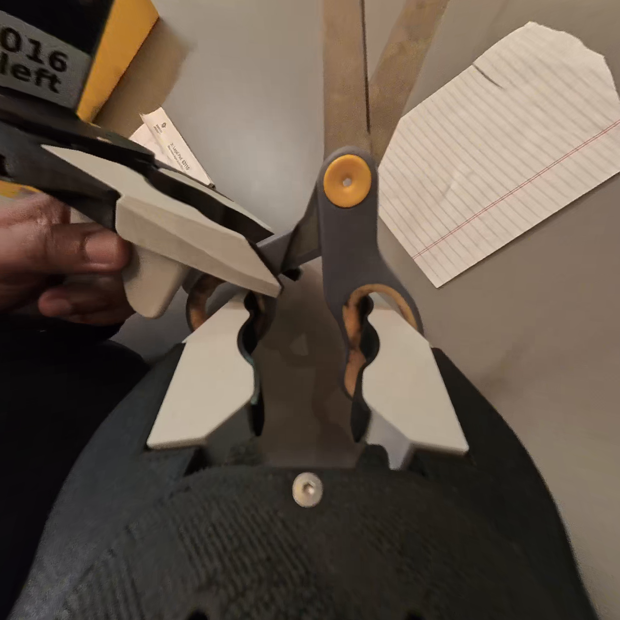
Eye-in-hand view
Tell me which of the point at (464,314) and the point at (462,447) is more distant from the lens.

The point at (464,314).

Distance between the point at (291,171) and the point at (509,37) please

18.7 centimetres.

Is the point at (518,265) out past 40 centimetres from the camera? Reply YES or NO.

NO.

